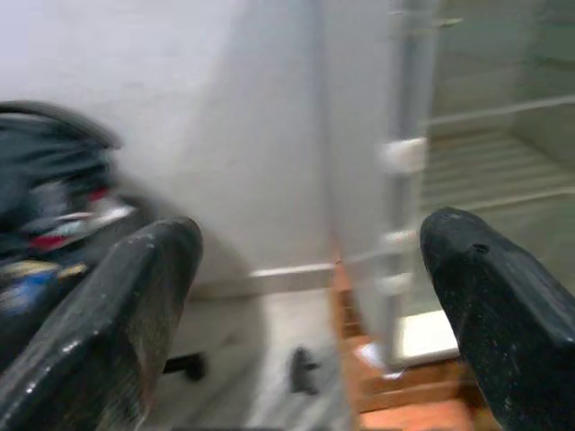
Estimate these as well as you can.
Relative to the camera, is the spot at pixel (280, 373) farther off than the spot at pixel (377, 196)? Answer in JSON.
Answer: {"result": true}
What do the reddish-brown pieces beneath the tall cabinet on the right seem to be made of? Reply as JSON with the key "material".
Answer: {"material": "brick"}
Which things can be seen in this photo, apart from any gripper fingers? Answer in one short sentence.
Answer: There is a pale wall, a tall whitish cabinet with an open or see-through front, reddish-brown blocks under it, a light floor, and a dark heap of items on the left.
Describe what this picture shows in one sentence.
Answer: A blurry indoor view between two shiny black gripper fingers shows a room corner with a pale wall, a shelved cabinet on the right and a dark pile of things on the left.
